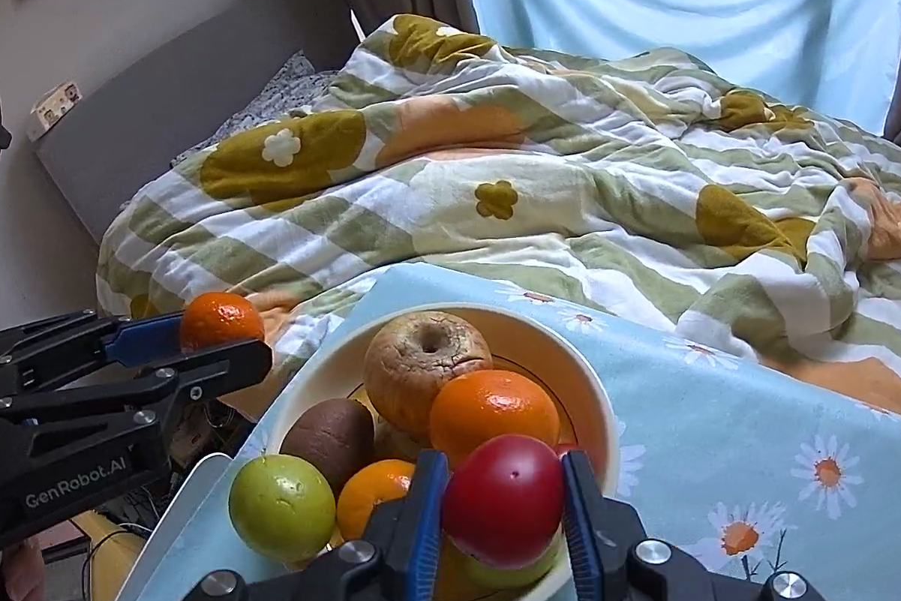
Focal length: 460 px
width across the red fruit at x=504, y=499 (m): 0.03
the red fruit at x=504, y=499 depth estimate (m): 0.10
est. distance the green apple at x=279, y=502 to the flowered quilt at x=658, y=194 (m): 0.62
